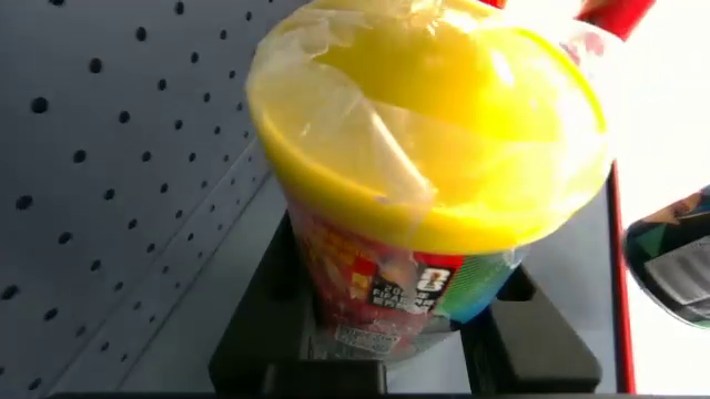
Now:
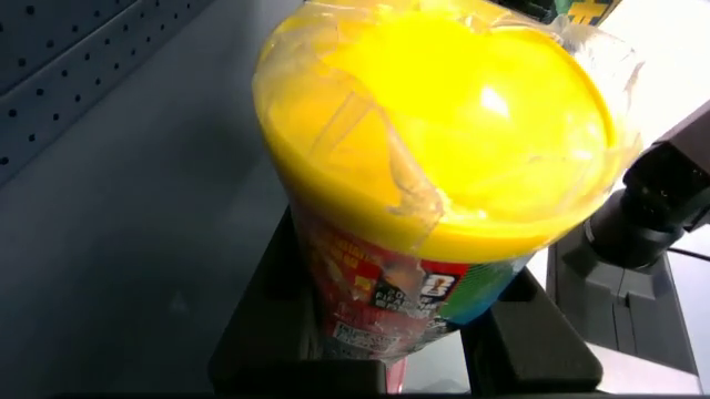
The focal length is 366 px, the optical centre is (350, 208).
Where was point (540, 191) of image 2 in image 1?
moved
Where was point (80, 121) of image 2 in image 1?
[254, 202]
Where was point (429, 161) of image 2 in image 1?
moved
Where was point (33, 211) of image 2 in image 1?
[229, 310]
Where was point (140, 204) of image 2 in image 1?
hidden
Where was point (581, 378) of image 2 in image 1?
on the gripper
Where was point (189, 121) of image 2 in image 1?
hidden
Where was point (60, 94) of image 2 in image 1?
[243, 179]
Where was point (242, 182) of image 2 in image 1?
hidden
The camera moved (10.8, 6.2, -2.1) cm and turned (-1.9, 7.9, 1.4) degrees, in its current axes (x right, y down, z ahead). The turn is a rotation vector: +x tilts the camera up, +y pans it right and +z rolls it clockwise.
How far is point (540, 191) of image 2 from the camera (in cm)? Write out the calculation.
Match in image 1: it moved, so can't triangulate
Depth ≈ 5.3 cm
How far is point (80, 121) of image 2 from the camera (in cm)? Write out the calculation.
Match in image 1: (254, 202)
Lens distortion: small
Corrected for the turn = (254, 202) rotated by (1.9, -7.9, -1.4) degrees = (197, 192)
Disparity in x = 197 − 80 = 117 px
Pixels from centre = 197 − 350 = -153 px
Depth = (focal length × move right − pixels from centre × move ahead) ÷ disparity = (366 × 10.8 − (-153) × (-2.1)) ÷ 117 = (3952.8 − 321.3) ÷ 117 = 3631.5 ÷ 117 = 31.0 cm
